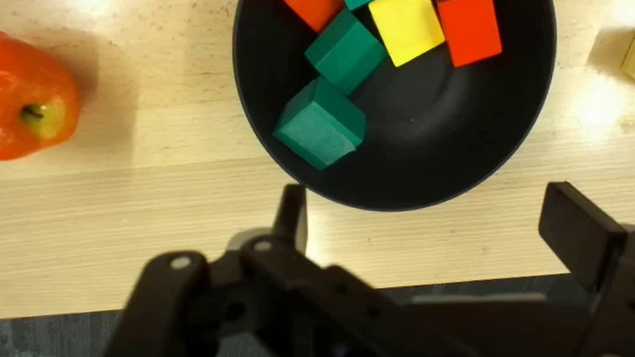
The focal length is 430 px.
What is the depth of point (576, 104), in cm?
29.8
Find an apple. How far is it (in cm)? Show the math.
Location: (25, 91)
Edges: (32, 45), (32, 153)
Span in pixels = 153 - 45 = 108 px
Actual span ≈ 6.4 cm
Distance from the camera = focal length × actual span / span in pixels = 430 × 6.4 / 108 = 25.5 cm
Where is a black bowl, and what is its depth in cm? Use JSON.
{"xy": [427, 146], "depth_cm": 29.4}
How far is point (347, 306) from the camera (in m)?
0.08
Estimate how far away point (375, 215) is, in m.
0.33
